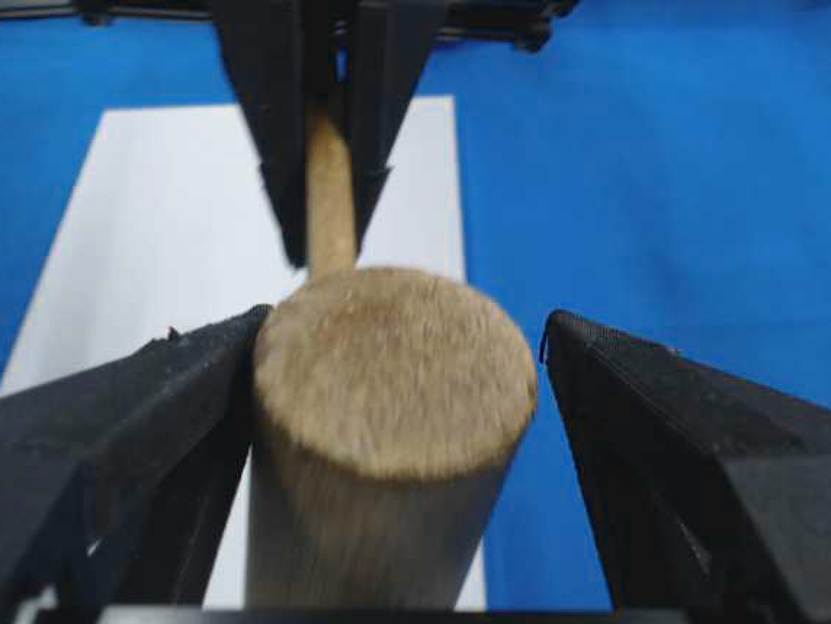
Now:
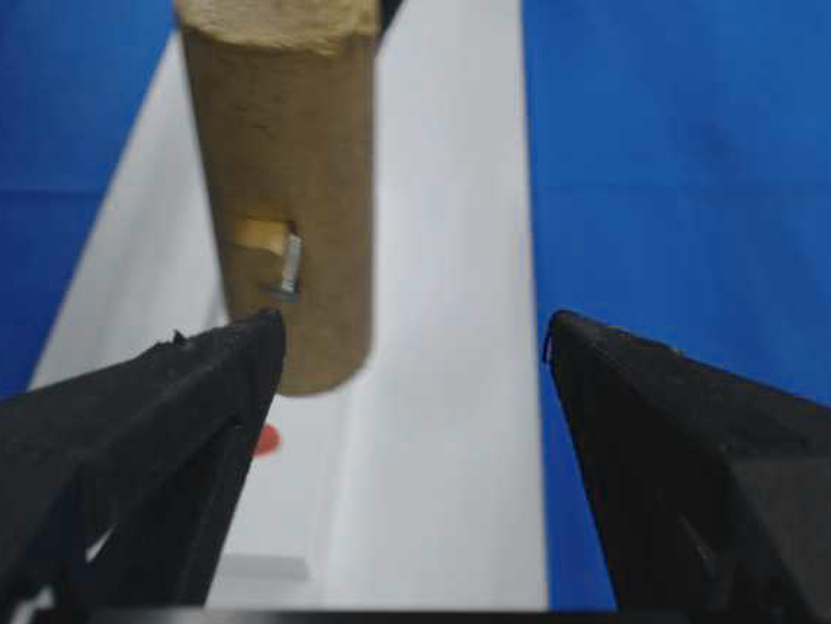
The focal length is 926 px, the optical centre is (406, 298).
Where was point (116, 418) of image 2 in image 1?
on the gripper
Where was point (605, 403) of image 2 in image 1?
on the gripper
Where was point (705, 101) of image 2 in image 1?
[655, 227]
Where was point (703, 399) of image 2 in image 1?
on the gripper
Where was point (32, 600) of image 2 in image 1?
on the gripper
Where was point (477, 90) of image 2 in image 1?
[411, 225]
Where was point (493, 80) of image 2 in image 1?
[428, 212]
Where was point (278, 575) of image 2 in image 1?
out of view
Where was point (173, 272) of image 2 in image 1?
hidden
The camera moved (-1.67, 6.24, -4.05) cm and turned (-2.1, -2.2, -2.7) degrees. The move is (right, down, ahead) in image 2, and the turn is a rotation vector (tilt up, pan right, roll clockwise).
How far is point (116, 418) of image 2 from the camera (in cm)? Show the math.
Same point in image 1: it moves with the camera, so can't triangulate
Depth by eye ≈ 10.5 cm
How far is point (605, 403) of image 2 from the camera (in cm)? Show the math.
Same point in image 1: it moves with the camera, so can't triangulate
Depth by eye ≈ 13.4 cm
